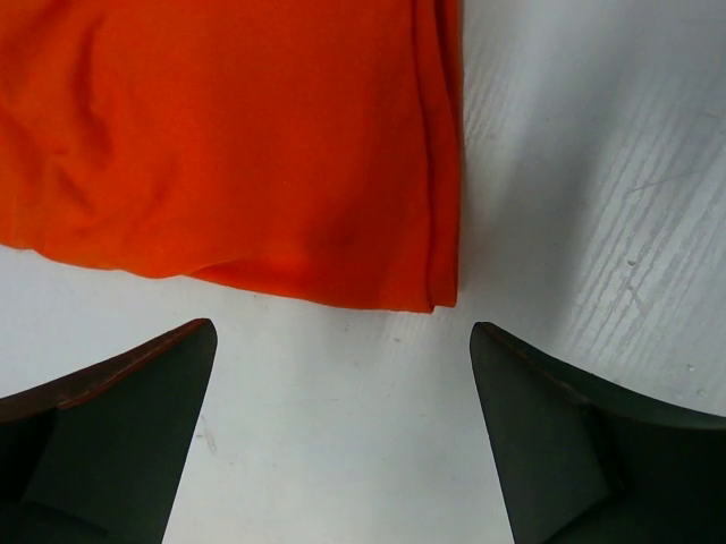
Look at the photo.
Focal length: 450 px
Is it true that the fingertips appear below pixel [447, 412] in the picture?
No.
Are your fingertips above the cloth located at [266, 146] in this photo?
No.
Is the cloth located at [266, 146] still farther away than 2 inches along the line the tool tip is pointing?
yes
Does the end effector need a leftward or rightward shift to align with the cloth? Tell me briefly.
The cloth? left.
